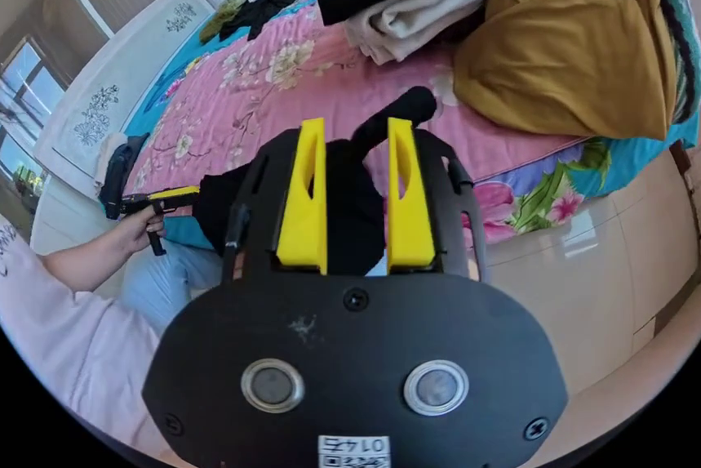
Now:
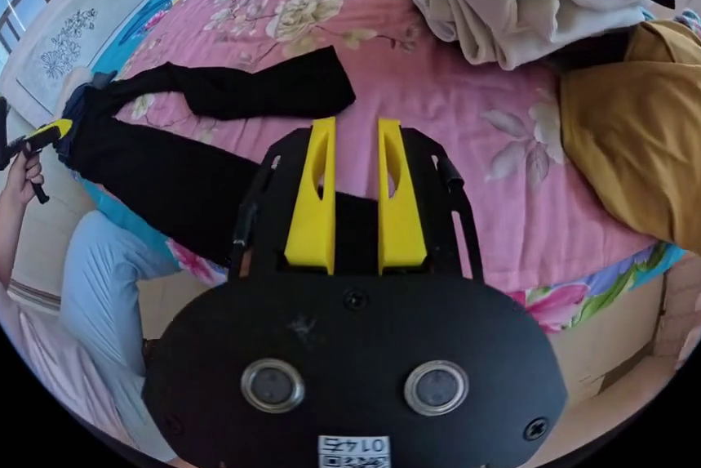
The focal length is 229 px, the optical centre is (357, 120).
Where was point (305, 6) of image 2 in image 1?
[289, 56]
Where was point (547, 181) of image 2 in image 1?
[443, 118]
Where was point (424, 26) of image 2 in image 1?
[359, 50]
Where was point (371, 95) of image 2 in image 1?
[330, 102]
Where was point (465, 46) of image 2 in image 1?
[373, 56]
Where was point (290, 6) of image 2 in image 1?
[279, 59]
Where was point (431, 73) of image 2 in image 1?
[364, 78]
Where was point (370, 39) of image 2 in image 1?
[328, 68]
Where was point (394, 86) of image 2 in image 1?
[343, 92]
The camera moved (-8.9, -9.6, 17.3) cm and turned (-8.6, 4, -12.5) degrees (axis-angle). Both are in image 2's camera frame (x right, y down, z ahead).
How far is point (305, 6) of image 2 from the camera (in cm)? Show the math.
Same point in image 1: (289, 56)
Lens distortion: too large to triangulate
Depth ≈ 46.8 cm
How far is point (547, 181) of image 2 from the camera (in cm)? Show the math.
Same point in image 1: (443, 118)
Lens distortion: too large to triangulate
Depth ≈ 19.5 cm
